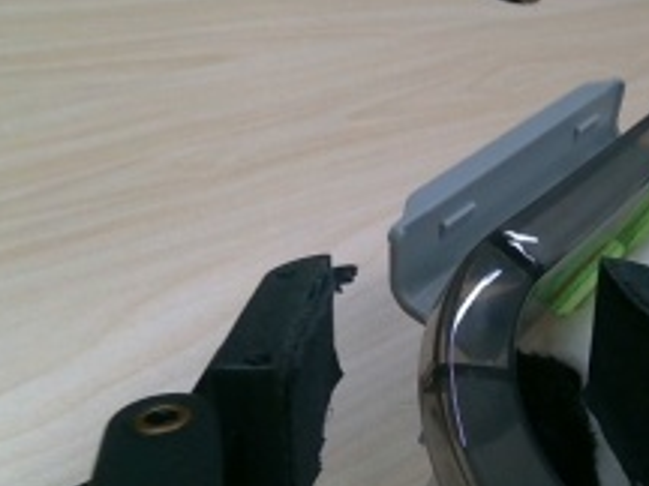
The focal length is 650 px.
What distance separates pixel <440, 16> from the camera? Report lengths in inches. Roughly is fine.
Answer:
15
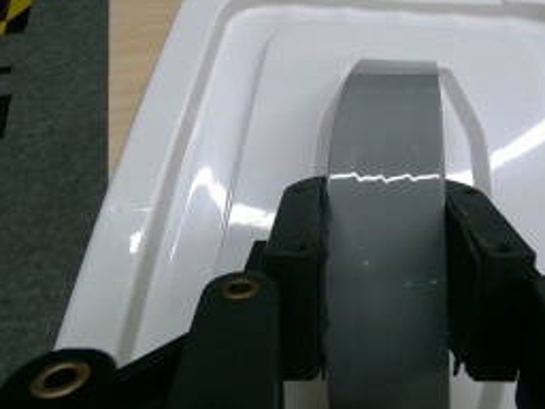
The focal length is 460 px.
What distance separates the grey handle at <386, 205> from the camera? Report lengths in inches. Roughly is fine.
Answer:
4
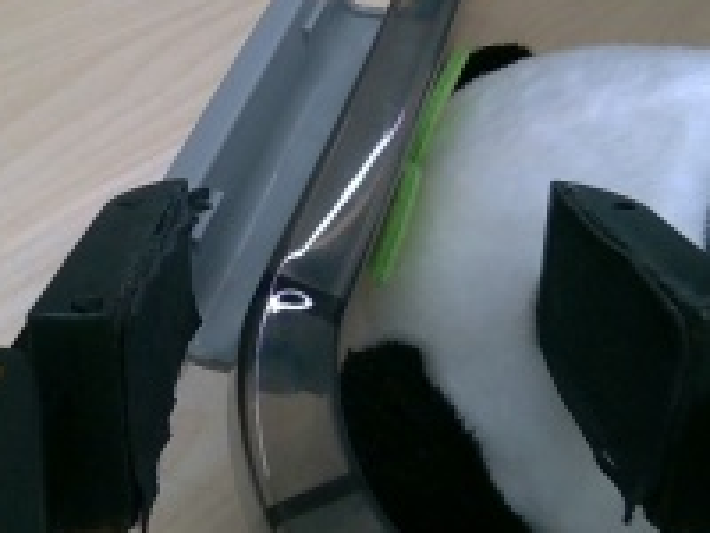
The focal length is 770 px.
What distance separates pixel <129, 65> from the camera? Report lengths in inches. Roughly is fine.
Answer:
11
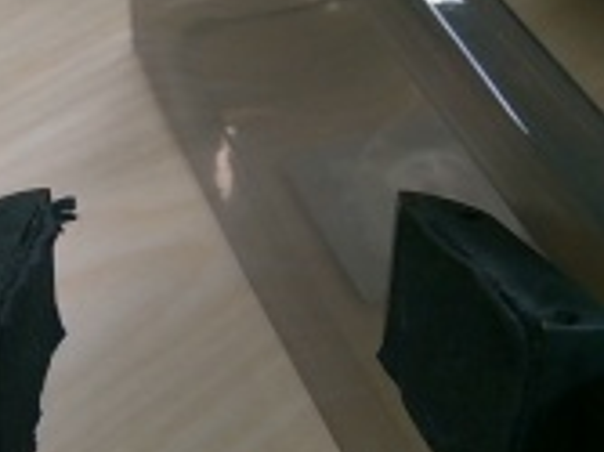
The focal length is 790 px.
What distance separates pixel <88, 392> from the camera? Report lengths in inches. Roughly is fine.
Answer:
7
